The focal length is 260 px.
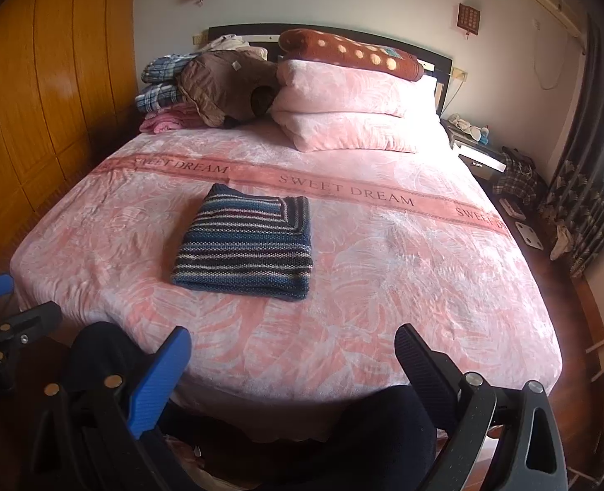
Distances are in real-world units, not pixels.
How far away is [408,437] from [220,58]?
1400mm

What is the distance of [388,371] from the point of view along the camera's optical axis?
0.369 m

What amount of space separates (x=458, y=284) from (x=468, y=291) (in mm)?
32

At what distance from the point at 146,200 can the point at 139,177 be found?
163 mm

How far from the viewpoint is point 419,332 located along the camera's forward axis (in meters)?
0.433

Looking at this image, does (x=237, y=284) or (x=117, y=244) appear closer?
(x=237, y=284)

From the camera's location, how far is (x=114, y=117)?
5.509 feet

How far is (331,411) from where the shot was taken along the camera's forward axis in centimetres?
37.3

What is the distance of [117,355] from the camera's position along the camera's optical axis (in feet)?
1.000

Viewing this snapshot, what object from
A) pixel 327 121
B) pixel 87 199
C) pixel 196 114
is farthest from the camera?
pixel 196 114

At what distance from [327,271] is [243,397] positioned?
296 mm

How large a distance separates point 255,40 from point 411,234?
1.924 m

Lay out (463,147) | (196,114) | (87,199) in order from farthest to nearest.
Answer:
1. (463,147)
2. (196,114)
3. (87,199)

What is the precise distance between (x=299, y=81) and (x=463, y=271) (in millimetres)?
772

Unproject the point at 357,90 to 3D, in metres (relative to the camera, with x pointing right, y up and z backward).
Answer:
(0.208, 0.568, -0.799)

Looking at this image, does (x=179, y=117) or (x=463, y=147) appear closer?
(x=179, y=117)

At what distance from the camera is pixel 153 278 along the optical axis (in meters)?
0.461

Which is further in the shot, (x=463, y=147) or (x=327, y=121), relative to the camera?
(x=463, y=147)

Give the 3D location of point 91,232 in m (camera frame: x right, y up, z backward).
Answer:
(-0.585, 0.044, -0.533)

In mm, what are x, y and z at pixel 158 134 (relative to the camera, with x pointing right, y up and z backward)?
(-706, 563, -1036)

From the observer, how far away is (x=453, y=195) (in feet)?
2.768

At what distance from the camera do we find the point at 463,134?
161.2 centimetres

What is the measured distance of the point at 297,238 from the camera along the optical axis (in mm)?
498
